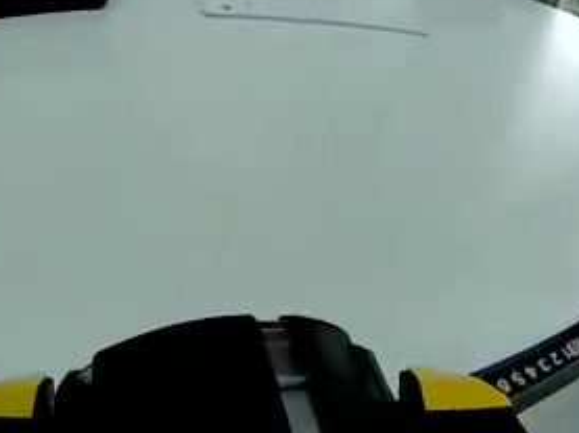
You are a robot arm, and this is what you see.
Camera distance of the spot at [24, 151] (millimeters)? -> about 225 millimeters
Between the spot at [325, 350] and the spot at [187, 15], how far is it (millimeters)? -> about 419 millimeters
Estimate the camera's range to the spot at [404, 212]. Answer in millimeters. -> about 255 millimeters
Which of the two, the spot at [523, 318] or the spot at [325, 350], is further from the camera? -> the spot at [523, 318]
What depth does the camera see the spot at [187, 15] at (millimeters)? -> about 417 millimeters
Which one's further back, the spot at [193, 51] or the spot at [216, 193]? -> the spot at [193, 51]
